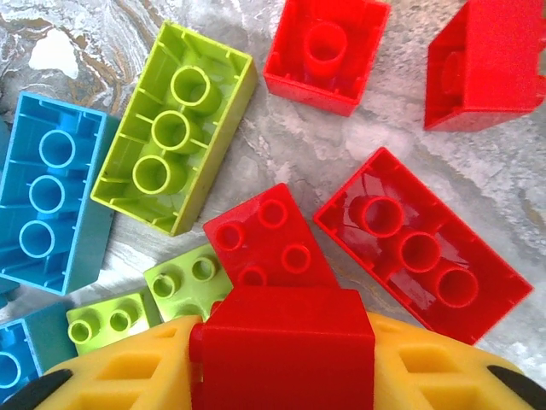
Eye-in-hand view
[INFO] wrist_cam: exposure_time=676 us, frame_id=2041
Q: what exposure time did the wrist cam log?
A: 676 us
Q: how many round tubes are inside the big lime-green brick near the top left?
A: There are three round tubes inside it.
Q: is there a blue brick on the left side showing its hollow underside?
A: Yes, a blue brick on the left has its hollow underside facing up.
Q: Which is farther from the spot the photo was taken from, the red brick at (286, 329) or the spot at (76, 122)? Answer in JSON.
A: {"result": "spot at (76, 122)"}
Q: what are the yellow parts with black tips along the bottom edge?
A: gripper fingers
